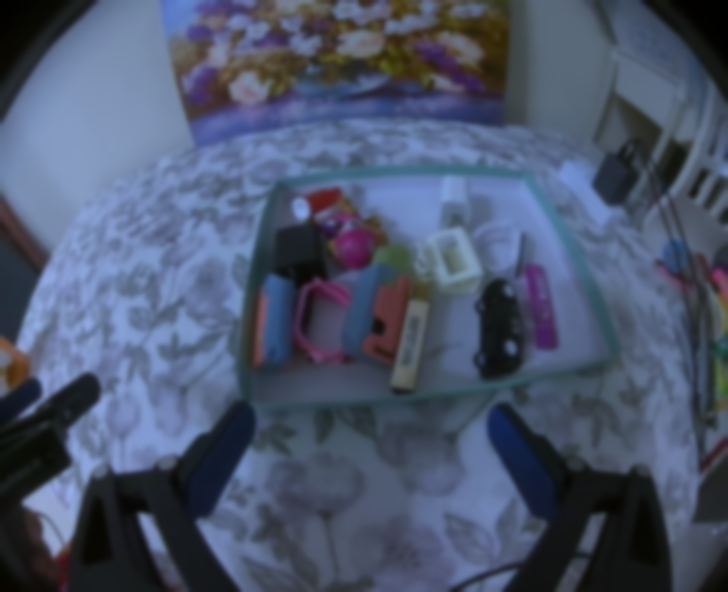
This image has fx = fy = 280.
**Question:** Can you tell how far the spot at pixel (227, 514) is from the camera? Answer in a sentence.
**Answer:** From the lens, the spot at pixel (227, 514) is about 0.152 meters away.

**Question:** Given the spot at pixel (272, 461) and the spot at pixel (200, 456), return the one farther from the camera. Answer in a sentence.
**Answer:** Of the spot at pixel (272, 461) and the spot at pixel (200, 456), the one sitting further away is the spot at pixel (272, 461).

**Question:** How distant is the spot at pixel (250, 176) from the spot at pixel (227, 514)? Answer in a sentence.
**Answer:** Taking depth into account, the spot at pixel (227, 514) and the spot at pixel (250, 176) are 0.385 meters apart.

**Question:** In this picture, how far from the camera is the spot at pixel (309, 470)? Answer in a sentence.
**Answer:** The spot at pixel (309, 470) has a depth from the camera of 0.170 meters.

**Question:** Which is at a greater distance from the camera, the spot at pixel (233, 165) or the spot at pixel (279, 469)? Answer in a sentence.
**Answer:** For the spot at pixel (233, 165) versus the spot at pixel (279, 469), the deeper object is the spot at pixel (233, 165).

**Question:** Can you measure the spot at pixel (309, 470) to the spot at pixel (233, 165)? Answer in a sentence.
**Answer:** The segment joining the spot at pixel (309, 470) and the spot at pixel (233, 165) has a length of 0.424 meters.

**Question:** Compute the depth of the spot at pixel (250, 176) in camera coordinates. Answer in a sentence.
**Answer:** As far as I can tell, the spot at pixel (250, 176) is 0.320 meters from the camera.

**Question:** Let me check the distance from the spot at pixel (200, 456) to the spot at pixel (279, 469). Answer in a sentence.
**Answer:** From the spot at pixel (200, 456) to the spot at pixel (279, 469) it is 0.126 meters.

